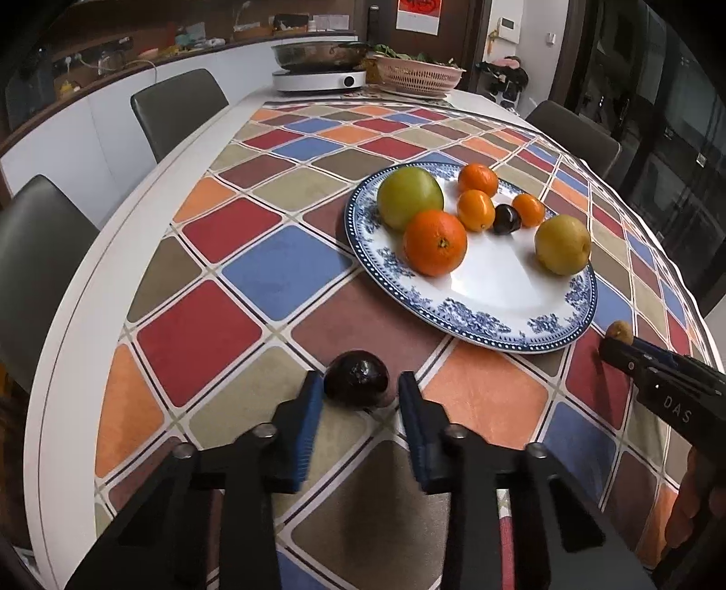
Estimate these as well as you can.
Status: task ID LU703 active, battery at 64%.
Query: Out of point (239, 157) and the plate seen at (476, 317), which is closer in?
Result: The plate seen at (476, 317).
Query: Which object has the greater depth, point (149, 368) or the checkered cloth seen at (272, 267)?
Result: The checkered cloth seen at (272, 267).
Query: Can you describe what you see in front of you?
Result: I see a table with a colourful checked pattern, a blue-and-white plate of round fruits, a dark round object near my gripper, and a pan and a basket at the far end.
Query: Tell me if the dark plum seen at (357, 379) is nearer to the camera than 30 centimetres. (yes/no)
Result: Yes.
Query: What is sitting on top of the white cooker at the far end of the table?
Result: A dark pan.
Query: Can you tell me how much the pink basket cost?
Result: No, I can't tell the basket's price from the picture.
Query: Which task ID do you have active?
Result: The active task ID is LU703.
